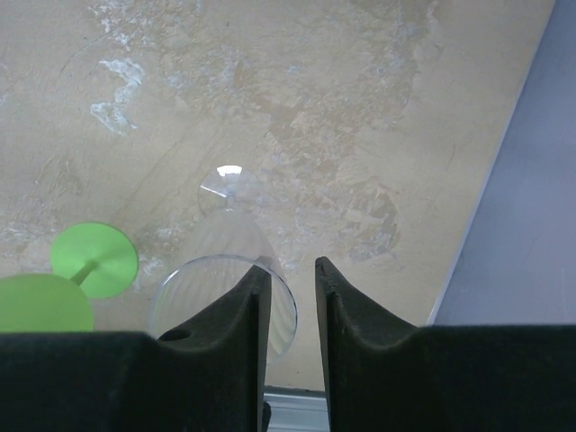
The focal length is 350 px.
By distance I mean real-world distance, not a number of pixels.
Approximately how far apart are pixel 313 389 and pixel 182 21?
39.1 centimetres

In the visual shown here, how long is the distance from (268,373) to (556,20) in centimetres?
45.1

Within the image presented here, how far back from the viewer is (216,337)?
0.07 m

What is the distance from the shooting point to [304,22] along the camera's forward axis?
0.29m

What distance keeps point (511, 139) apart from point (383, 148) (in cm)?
13.8

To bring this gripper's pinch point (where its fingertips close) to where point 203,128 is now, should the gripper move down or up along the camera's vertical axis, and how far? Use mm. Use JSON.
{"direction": "up", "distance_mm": 95}

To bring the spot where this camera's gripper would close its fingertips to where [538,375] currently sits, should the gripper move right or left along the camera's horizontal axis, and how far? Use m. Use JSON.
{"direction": "right", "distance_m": 0.023}

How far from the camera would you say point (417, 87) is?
32.2 cm

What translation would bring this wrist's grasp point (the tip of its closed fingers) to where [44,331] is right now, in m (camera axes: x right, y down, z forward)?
(-0.127, 0.041, 0.030)

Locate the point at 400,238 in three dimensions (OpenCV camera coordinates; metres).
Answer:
(0.110, 0.019, 0.365)

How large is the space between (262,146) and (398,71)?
0.14 m

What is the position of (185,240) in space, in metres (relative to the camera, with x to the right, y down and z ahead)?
(-0.101, 0.019, 0.331)

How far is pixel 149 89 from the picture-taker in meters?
0.29

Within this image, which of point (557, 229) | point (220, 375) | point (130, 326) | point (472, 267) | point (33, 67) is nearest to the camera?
point (220, 375)

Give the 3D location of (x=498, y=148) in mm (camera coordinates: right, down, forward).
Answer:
(207, -73, 356)

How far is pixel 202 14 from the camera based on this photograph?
27.9cm

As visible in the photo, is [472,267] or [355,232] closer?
[355,232]

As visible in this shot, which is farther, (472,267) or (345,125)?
(472,267)

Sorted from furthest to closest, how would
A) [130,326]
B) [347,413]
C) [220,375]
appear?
1. [130,326]
2. [347,413]
3. [220,375]

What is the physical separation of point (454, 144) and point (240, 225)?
22.2cm

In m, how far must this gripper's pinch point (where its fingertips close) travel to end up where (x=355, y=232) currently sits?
0.21

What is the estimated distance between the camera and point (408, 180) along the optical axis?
34.7cm

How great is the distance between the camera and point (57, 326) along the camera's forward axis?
7.51 inches

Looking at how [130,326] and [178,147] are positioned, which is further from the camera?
[130,326]

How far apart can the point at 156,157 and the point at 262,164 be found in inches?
3.63

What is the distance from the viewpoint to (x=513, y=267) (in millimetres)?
338

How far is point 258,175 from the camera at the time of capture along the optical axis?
12.73 inches
